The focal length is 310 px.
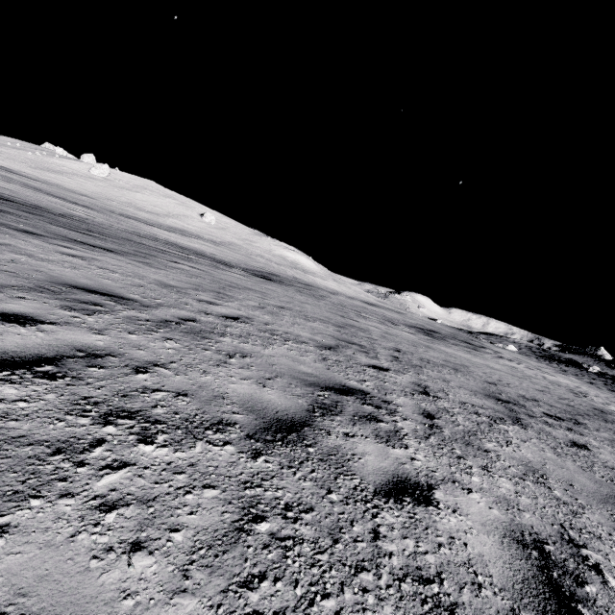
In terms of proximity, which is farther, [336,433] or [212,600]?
[336,433]

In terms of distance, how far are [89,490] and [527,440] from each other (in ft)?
20.0

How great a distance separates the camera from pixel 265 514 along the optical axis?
1.81m

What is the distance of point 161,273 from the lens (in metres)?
8.92

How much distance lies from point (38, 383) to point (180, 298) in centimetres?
445

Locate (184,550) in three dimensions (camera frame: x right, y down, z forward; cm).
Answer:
(-58, 114, 145)

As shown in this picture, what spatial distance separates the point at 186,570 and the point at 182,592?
0.09 metres

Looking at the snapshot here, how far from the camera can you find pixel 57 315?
3.54m

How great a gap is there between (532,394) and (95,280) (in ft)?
44.5

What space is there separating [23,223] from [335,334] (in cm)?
982

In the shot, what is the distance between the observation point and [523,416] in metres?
6.85

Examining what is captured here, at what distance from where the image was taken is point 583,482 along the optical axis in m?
4.12

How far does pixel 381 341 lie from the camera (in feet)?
35.7

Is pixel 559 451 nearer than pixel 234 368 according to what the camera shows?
No

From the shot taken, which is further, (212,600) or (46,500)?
(46,500)

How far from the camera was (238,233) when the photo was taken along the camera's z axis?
78.1 metres

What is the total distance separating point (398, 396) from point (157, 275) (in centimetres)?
687

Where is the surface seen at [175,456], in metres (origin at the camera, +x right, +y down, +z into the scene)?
(-0.86, 0.98, 2.01)

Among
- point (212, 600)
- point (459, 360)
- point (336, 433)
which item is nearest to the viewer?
point (212, 600)

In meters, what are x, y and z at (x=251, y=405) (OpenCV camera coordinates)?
(-0.55, 0.97, 3.03)

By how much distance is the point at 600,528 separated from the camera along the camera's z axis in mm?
3051

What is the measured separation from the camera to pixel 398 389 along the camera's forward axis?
17.9 ft

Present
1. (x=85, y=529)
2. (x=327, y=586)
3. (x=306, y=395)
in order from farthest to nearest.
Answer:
(x=306, y=395) > (x=327, y=586) > (x=85, y=529)
